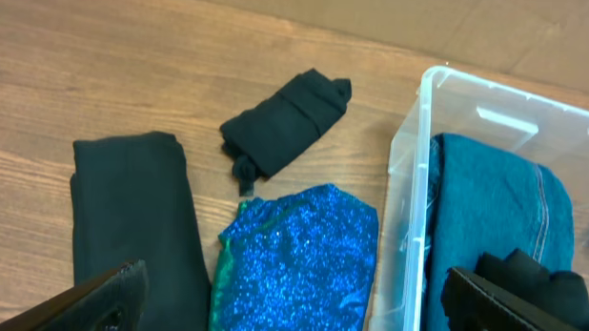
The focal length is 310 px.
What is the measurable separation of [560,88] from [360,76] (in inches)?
16.92

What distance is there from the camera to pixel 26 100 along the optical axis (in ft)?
1.415

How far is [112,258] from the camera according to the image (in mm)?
310

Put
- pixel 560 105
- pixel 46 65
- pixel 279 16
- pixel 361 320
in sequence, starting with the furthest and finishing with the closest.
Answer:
pixel 279 16
pixel 46 65
pixel 560 105
pixel 361 320

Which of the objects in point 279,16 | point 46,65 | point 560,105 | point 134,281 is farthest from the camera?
point 279,16

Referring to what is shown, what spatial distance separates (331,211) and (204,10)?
1.473ft

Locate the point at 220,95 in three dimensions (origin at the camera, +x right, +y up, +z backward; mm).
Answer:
(-116, 109, -485)

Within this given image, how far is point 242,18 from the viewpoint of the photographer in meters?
0.572

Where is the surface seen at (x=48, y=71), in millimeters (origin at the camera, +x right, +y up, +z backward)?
(-368, 141, -458)

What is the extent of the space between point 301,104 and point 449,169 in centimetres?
21.6

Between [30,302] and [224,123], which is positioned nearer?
[30,302]

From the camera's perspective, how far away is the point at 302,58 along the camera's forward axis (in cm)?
54.8

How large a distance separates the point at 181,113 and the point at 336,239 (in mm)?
291

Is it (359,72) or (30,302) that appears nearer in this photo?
(30,302)

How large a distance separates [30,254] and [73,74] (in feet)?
0.871

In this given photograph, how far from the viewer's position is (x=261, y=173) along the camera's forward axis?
1.342 feet

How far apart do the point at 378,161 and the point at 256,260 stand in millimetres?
257

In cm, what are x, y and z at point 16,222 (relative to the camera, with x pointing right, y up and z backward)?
(-32.6, -6.7, -35.9)

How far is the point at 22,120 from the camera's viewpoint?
0.417m

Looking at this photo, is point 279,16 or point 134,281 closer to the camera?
point 134,281

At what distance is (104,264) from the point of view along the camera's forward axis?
1.009 ft

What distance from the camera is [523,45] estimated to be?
56.2 cm

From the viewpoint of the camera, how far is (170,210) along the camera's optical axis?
341 millimetres
